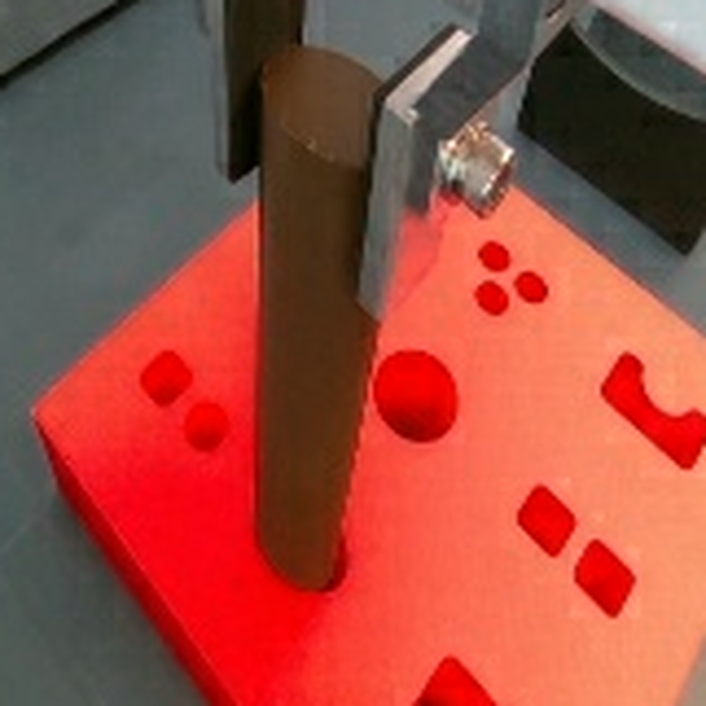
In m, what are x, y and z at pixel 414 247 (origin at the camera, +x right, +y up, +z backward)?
(0.011, 0.014, -0.123)

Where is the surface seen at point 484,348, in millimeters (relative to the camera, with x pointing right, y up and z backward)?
(56, 1, -305)

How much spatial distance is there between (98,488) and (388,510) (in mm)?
110

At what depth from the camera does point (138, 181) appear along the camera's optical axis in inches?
15.62

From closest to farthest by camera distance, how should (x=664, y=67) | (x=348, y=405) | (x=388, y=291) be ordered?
(x=388, y=291), (x=348, y=405), (x=664, y=67)

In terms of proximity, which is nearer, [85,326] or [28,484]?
[28,484]

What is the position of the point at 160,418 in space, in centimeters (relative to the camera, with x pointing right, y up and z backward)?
(-7.8, -2.0, -27.1)

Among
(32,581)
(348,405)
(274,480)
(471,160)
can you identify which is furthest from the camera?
(32,581)

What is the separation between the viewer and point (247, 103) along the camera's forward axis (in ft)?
0.466

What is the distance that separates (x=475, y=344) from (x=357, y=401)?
5.27 inches

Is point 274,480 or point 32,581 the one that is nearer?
point 274,480

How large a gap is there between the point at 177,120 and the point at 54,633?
0.249 meters

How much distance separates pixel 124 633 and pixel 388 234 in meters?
0.214

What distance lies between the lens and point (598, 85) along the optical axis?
1.330 ft

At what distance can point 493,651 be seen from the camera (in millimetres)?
245

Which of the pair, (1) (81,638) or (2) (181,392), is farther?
(2) (181,392)

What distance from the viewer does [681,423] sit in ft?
0.996

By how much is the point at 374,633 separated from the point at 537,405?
0.103 metres

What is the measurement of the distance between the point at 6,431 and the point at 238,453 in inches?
5.08

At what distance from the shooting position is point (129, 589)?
11.27 inches

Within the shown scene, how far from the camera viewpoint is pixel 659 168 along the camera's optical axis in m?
0.403

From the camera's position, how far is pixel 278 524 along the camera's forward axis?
219mm

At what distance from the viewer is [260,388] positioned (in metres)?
0.186
